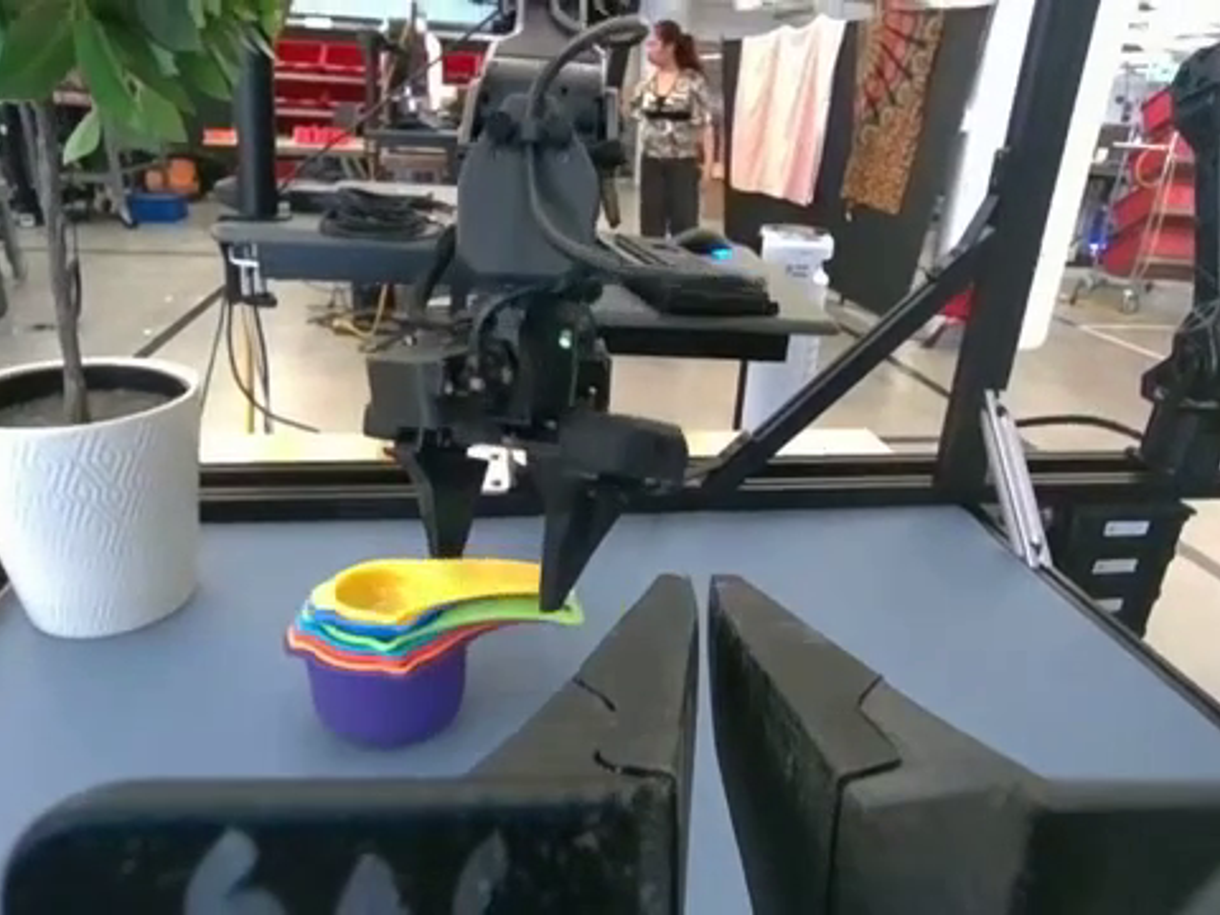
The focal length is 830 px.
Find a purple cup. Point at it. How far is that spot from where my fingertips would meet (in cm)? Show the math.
Where the fingertips would meet: pixel (704, 608), depth ≈ 11.0 cm
Purple cup: pixel (379, 710), depth ≈ 39.9 cm
Forward = object depth − fingertip depth = 39.9 − 11.0 = 28.9 cm
Right of the fingertips ≈ -13.1 cm
Down from the fingertips ≈ 10.0 cm
Total distance = √(forward² + right² + down²) = √(28.9² + (-13.1)² + 10.0²) = 33.3 cm
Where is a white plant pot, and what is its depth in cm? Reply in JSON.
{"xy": [80, 491], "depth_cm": 43.3}
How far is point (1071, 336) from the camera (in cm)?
445.2
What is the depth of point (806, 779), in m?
0.065
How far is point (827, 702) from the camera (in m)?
0.070
